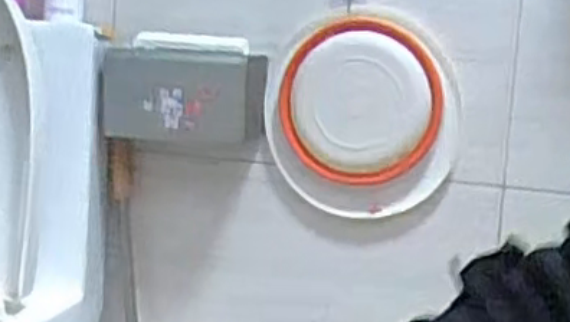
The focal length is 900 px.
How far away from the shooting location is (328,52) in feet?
3.97

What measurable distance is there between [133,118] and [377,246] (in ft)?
1.28

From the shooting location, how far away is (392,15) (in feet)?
4.01

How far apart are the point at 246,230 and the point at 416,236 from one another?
0.830 ft

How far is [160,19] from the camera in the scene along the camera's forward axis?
1412 millimetres

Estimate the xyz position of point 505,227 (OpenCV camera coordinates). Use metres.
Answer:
(0.317, 0.096, 1.284)

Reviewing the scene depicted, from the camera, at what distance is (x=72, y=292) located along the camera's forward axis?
124.3cm

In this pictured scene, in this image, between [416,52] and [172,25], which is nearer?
[416,52]

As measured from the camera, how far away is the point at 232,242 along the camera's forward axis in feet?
4.46

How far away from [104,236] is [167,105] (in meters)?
0.23

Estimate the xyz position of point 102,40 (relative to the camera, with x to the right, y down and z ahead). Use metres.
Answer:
(-0.245, -0.162, 1.234)

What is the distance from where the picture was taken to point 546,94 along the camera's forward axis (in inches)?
46.43

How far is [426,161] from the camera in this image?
3.970 ft

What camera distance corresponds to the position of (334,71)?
121.1cm

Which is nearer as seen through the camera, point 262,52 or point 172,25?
point 262,52

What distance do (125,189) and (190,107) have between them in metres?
0.18

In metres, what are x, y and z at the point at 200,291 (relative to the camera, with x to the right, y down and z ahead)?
(-0.125, 0.194, 1.367)

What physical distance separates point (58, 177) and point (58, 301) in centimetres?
16.4

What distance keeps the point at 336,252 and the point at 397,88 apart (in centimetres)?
27.5

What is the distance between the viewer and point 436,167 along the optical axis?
1.22 meters

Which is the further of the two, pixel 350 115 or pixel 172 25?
pixel 172 25
